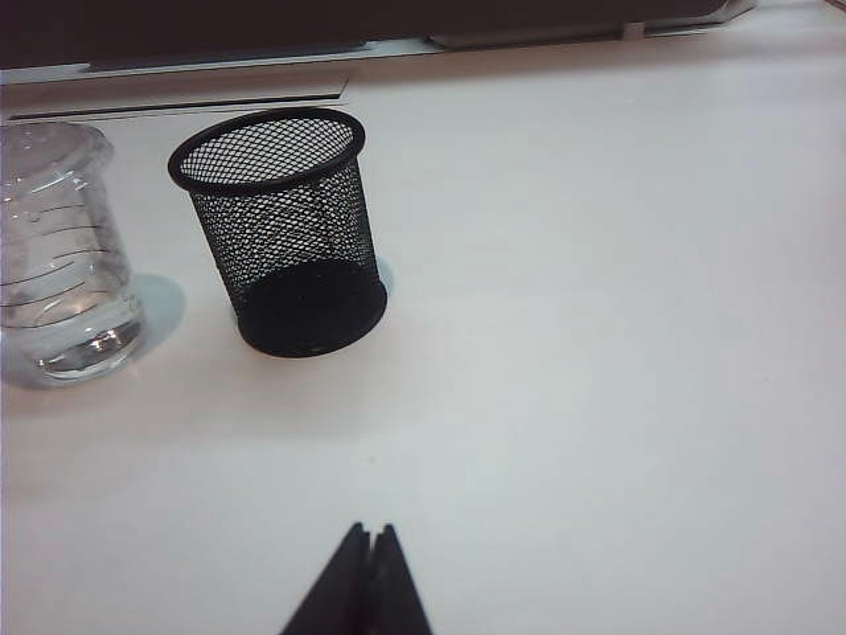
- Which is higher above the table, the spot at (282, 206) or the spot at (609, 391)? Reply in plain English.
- It's the spot at (282, 206).
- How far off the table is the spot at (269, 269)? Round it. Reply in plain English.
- Its height is 5 centimetres.
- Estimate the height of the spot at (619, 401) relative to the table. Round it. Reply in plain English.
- Its height is 0 centimetres.
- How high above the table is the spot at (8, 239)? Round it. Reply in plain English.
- Its height is 9 centimetres.
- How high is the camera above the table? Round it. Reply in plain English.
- The camera is at 20 centimetres.
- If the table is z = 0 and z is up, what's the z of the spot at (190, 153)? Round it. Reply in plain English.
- Its height is 9 centimetres.
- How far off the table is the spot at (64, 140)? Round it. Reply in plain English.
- Its height is 11 centimetres.
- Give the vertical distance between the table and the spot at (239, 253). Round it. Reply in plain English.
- Its height is 6 centimetres.
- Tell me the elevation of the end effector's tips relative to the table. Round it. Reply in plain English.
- The drop is 12 centimetres.
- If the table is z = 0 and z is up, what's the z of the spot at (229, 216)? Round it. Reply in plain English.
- Its height is 8 centimetres.
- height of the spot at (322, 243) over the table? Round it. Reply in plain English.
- Its height is 6 centimetres.
